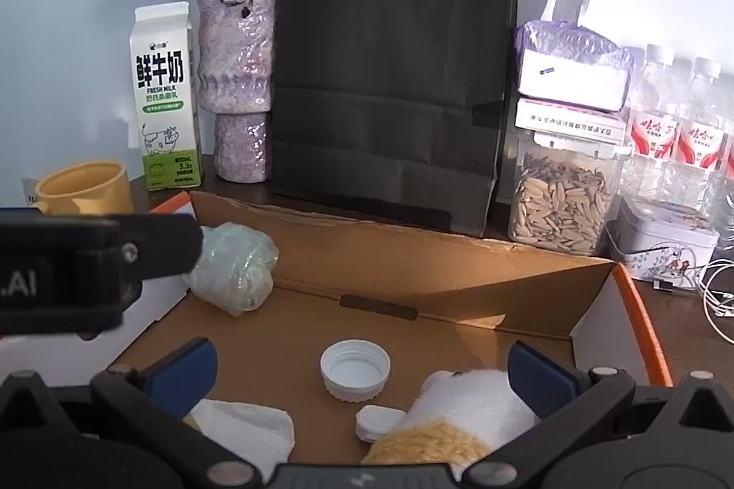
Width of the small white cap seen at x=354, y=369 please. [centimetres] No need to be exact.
4 centimetres or so.

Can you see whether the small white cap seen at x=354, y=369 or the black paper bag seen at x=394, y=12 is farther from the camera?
The black paper bag is the more distant one.

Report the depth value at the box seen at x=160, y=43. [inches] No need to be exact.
I'd say 18 inches.

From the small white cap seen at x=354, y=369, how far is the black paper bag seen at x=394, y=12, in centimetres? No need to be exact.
Roughly 34 centimetres.

